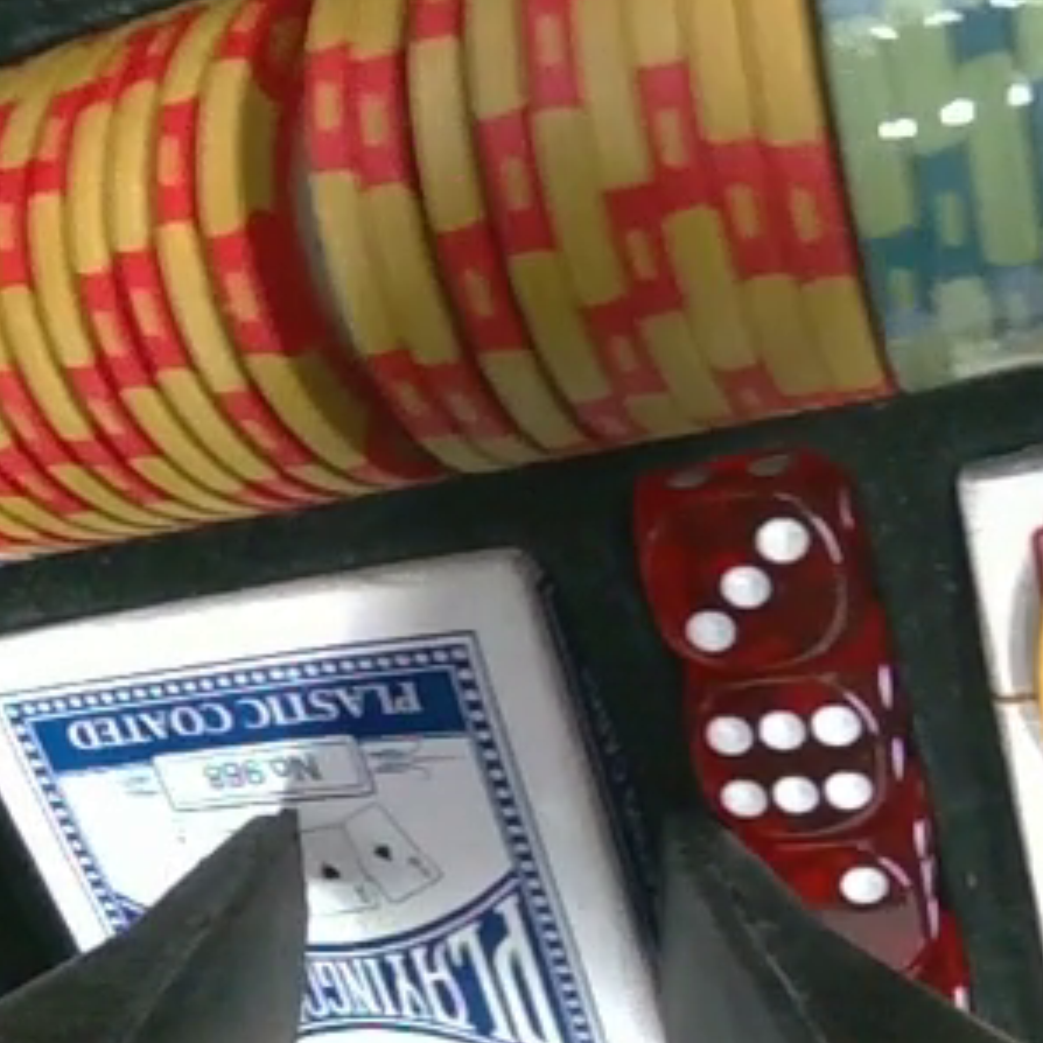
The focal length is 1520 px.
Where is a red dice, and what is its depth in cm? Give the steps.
Pixel: (757, 561)
Edge pixels: (699, 762), (903, 714)
Apparent size = sqrt((903 - 699)**2 + (762 - 714)**2) = 210 px
Actual size ~ 1.8 cm
Depth = focal length * actual size / apparent size = 1520 * 1.8 / 210 = 13.0 cm
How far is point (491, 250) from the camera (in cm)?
9.7
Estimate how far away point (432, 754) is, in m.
0.14
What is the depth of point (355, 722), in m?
0.14
